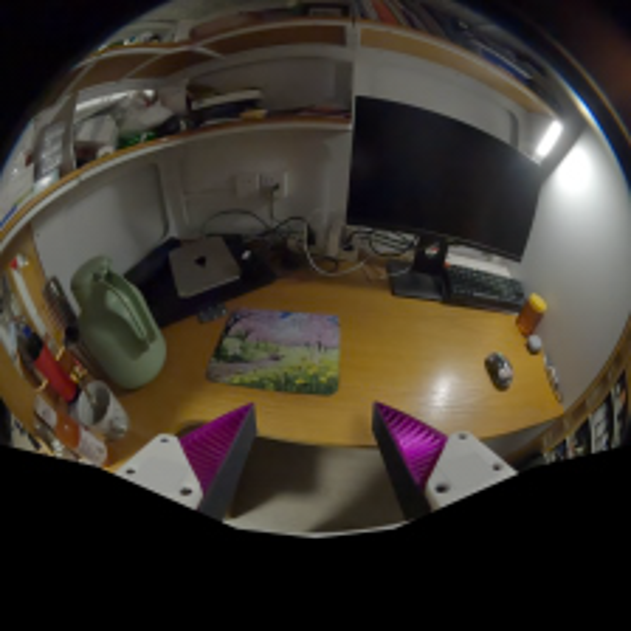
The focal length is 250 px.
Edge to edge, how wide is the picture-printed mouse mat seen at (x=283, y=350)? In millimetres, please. roughly 275 mm
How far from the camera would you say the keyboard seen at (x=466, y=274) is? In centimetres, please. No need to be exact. roughly 66 cm
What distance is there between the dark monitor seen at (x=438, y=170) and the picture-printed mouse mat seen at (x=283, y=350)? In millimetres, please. roughly 545 mm
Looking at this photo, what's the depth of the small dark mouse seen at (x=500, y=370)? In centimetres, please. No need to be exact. roughly 45 cm
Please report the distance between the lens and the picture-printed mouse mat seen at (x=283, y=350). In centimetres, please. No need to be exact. roughly 51 cm
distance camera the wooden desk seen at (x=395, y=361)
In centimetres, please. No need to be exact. roughly 51 cm
